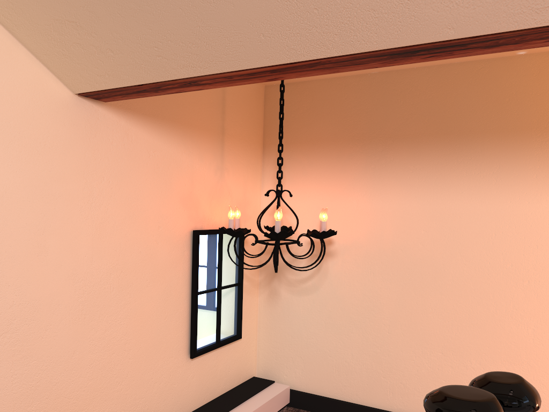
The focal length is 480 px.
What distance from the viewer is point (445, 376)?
2.42 m

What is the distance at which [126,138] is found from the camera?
193 cm

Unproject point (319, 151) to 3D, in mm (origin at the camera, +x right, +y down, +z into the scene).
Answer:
(256, -419, 2712)

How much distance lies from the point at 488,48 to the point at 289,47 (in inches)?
19.2

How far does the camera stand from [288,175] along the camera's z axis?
2803mm

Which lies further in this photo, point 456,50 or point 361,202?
point 361,202

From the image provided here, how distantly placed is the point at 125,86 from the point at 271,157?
1360 mm

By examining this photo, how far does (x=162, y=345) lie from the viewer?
2184mm

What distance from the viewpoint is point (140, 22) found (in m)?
1.32

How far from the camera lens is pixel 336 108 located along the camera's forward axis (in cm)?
267

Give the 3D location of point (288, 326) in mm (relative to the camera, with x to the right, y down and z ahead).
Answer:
(82, 608, 2836)

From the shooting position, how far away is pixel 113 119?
1876mm

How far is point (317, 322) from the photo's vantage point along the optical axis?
274 centimetres

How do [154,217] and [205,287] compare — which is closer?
[154,217]

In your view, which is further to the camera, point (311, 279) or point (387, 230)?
point (311, 279)

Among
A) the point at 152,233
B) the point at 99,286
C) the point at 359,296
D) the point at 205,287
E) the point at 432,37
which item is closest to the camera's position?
the point at 432,37

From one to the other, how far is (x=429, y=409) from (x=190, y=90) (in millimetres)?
1248

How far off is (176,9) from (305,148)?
5.17ft

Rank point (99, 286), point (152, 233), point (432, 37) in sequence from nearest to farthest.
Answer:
point (432, 37)
point (99, 286)
point (152, 233)

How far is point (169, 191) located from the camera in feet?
7.12

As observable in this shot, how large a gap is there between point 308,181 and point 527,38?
172 cm

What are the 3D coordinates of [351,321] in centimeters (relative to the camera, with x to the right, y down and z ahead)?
(43, 53, 264)

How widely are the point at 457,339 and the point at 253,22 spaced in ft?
6.13
